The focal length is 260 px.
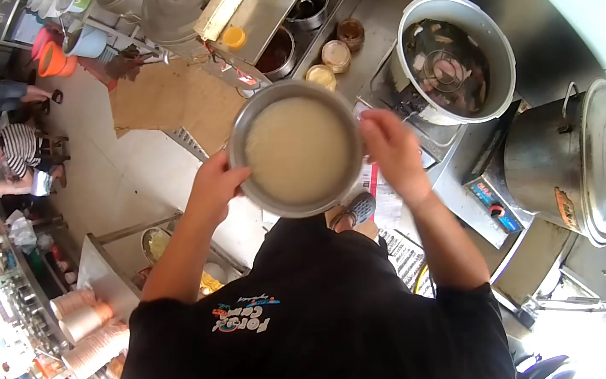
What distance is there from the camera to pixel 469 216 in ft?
2.666

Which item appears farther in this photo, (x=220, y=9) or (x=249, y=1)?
(x=249, y=1)

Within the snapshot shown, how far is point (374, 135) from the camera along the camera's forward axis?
33.6 centimetres

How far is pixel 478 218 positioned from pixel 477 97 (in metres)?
0.497

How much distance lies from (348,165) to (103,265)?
3.429ft

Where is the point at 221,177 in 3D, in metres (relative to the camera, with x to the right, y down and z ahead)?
(-0.118, -0.017, 0.371)

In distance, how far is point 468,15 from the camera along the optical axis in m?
0.412

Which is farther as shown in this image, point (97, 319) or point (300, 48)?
point (97, 319)

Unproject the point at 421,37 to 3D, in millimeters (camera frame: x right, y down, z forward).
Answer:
(289, -349, 500)

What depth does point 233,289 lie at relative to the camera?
315 mm

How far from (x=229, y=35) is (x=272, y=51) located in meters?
0.241

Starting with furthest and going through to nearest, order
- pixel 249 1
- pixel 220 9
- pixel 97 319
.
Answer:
1. pixel 97 319
2. pixel 249 1
3. pixel 220 9

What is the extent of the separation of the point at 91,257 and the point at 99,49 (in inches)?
69.49

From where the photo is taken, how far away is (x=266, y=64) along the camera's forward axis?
643mm

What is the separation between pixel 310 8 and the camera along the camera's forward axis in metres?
0.594

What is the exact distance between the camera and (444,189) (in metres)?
0.829

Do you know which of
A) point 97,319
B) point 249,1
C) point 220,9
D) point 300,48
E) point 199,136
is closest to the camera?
point 220,9

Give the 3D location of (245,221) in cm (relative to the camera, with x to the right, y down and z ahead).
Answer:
(-32.7, 18.7, 147.1)

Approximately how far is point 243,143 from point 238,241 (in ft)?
3.816

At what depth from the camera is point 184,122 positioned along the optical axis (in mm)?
1447

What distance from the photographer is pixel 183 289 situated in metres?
0.358

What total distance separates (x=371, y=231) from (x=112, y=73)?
209.5 cm
